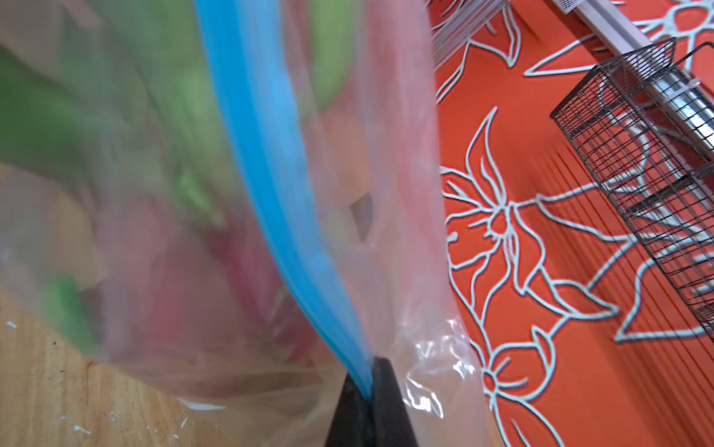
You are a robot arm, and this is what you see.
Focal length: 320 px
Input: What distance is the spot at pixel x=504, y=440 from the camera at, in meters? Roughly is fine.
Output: Approx. 0.50 m
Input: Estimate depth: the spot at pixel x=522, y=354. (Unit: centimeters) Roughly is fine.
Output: Approx. 50 cm
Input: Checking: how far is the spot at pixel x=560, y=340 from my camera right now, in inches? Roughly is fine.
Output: Approx. 18 in
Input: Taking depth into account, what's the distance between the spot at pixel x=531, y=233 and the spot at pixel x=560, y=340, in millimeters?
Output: Approx. 145 mm
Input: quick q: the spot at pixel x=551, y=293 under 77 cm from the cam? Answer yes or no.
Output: Yes
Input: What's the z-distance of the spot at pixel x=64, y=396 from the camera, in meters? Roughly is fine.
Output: Approx. 0.20 m
